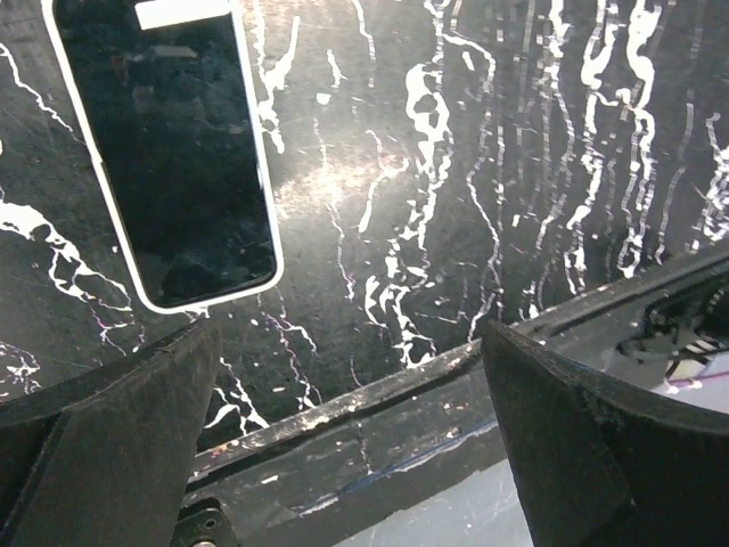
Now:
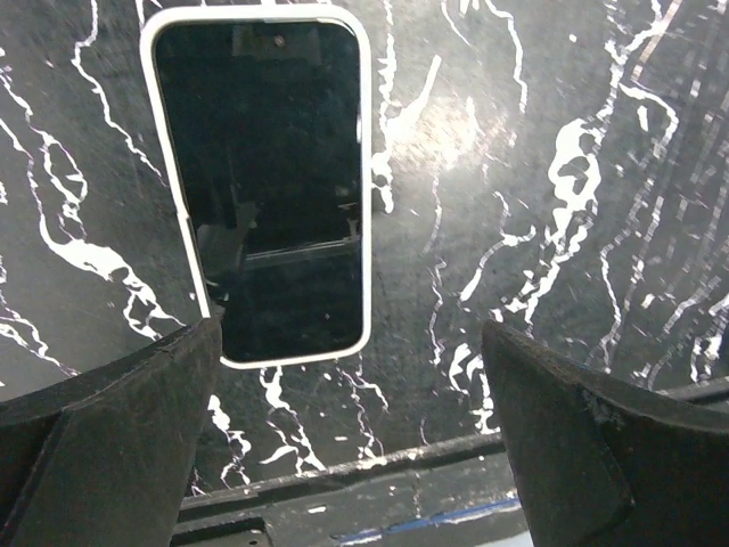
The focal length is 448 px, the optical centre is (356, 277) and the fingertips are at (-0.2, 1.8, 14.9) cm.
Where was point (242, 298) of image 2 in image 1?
[161, 241]
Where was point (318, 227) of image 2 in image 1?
[220, 165]
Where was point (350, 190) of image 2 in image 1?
[242, 128]
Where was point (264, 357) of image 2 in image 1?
[190, 299]
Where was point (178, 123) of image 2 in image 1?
[83, 77]
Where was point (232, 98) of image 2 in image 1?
[129, 50]
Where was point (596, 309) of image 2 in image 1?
[476, 231]
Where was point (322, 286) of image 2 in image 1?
[233, 222]
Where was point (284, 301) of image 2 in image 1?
[200, 239]
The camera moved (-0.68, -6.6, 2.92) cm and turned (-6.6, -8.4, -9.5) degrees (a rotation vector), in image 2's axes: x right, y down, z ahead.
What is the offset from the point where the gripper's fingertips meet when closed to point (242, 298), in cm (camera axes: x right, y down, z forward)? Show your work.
Match in image 1: (161, 241)
Lens distortion: small
Corrected for the turn = (161, 241) rotated by (6.6, 8.4, 9.5) degrees = (244, 166)
Disparity in y = 166 - 298 = -132 px
Pixels from centre = 166 - 277 = -111 px
Depth = (focal length × move down - pixels from centre × move ahead) / disparity = (448 × (-6.6) - (-111) × 2.92) / (-132) = (-2956.8 - (-324.12)) / (-132) = -2632.68 / (-132) = 19.9 cm
Right of the camera = (x - centre x) × depth / focal length = (242 - 356) × 19.9 / 448 = -5.1 cm
Down from the camera = (y - centre y) × depth / focal length = (298 - 277) × 19.9 / 448 = 0.9 cm
Offset = (right, down, depth) - fingertips = (-5.1, 0.9, 19.9) - (-0.2, 1.8, 14.9) = (-4.9, -0.9, 5.0) cm
Between the fingers? no
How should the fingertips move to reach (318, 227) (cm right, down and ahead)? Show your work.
Match in image 1: (220, 165)
Lens distortion: small
Corrected for the turn = (220, 165) rotated by (6.6, 8.4, 9.5) degrees = (310, 97)
Disparity in y = 97 - 227 = -130 px
Pixels from centre = 97 - 277 = -180 px
Depth = (focal length × move down - pixels from centre × move ahead) / disparity = (448 × (-6.6) - (-180) × 2.92) / (-130) = (-2956.8 - (-525.6)) / (-130) = -2431.2 / (-130) = 18.7 cm
Right of the camera = (x - centre x) × depth / focal length = (318 - 356) × 18.7 / 448 = -1.6 cm
Down from the camera = (y - centre y) × depth / focal length = (227 - 277) × 18.7 / 448 = -2.1 cm
Offset = (right, down, depth) - fingertips = (-1.6, -2.1, 18.7) - (-0.2, 1.8, 14.9) = (-1.4, -3.9, 3.8) cm
Between the fingers? no
